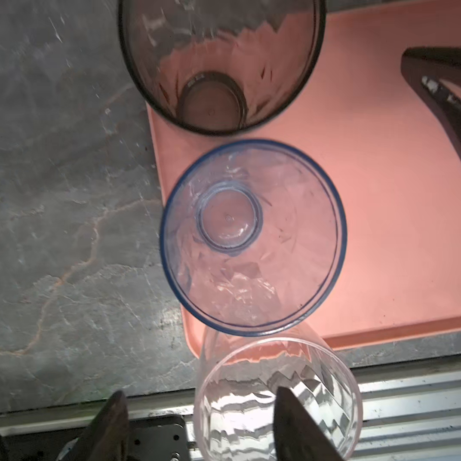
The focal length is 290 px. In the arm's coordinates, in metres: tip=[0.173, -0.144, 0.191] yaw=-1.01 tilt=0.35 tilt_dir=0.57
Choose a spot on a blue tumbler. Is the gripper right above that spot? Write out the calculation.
Blue tumbler: pixel (253, 232)
Going straight down, the gripper lands at: (198, 278)
Offset right in the picture ≈ 0.026 m
Offset up in the picture ≈ 0.051 m
Picture right, in the arm's axes = (cos(yaw), sin(yaw)) = (cos(-1.01), sin(-1.01)) = (0.532, -0.847)
Picture up, in the arm's axes = (-sin(yaw), cos(yaw)) = (0.847, 0.532)
Move = offset right × picture right + offset up × picture up = 0.026 × (0.532, -0.847) + 0.051 × (0.847, 0.532) = (0.057, 0.005) m
New position = tip + move = (0.173, -0.144) + (0.057, 0.005) = (0.230, -0.139) m
Length of the move = √(0.057² + 0.005²) = 0.057 m
Lined up (within 0.02 m)? 0.057 ≥ 0.02, so no
